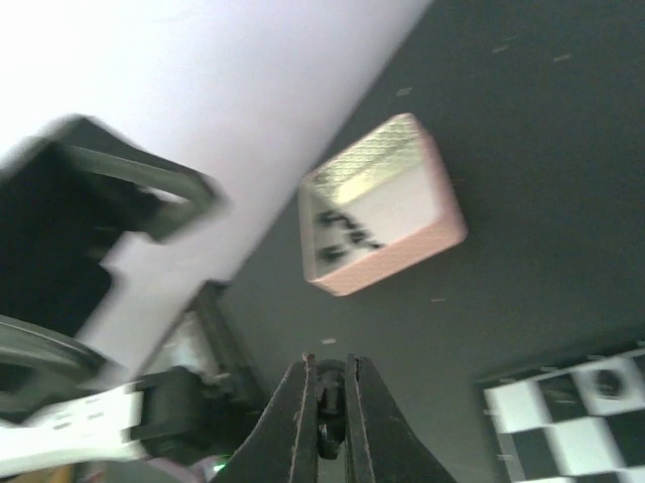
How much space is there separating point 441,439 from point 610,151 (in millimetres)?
290

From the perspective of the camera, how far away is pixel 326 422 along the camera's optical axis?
3.15 inches

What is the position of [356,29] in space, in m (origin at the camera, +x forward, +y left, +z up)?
(0.669, -0.065, 0.364)

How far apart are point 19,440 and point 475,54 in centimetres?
66.0

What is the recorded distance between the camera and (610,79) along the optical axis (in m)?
0.367

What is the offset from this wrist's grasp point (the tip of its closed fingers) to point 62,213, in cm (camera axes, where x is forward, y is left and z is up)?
(8.0, 11.7, 4.6)

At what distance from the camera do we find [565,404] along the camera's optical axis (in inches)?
10.80

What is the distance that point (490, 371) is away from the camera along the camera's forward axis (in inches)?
12.56

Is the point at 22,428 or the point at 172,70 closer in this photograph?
the point at 22,428

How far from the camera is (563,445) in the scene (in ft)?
0.873

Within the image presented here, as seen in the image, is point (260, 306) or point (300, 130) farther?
point (300, 130)

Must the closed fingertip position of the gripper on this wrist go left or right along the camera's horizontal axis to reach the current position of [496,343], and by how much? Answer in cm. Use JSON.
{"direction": "right", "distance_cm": 15.1}

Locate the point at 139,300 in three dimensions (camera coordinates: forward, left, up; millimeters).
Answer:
(700, 319, -103)

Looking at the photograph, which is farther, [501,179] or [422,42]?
[422,42]

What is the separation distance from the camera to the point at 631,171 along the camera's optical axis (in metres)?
0.323

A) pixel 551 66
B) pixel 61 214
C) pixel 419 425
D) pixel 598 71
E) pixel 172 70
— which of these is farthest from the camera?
pixel 172 70

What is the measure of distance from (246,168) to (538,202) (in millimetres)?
469

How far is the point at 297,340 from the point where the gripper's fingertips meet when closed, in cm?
41.8

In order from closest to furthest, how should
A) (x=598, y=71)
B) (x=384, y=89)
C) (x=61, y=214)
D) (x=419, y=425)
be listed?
(x=61, y=214) < (x=419, y=425) < (x=598, y=71) < (x=384, y=89)

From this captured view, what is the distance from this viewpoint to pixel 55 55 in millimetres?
496

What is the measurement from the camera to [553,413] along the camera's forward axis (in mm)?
277

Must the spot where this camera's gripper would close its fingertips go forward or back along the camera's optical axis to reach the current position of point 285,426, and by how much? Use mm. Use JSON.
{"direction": "back", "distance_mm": 34}

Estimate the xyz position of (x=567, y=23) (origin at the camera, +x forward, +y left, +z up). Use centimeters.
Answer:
(42.6, -27.3, 24.0)

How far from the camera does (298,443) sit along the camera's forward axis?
0.058m

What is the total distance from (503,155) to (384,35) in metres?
0.405

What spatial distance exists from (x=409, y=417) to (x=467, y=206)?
0.719 ft

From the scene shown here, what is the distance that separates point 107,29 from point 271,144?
0.285 m
